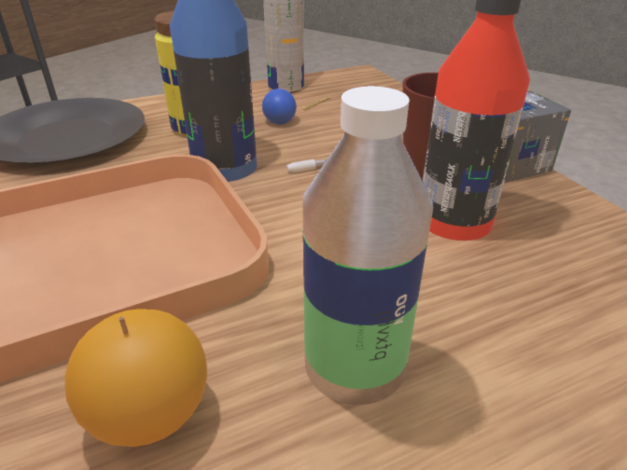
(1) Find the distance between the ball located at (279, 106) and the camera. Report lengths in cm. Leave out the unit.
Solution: 60.5
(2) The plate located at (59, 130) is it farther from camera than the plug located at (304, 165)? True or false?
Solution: true
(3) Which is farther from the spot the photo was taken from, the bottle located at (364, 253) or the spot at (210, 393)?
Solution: spot at (210, 393)
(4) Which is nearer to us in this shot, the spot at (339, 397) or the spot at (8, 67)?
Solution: spot at (339, 397)
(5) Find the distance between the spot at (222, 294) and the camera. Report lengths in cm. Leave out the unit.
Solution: 36.3
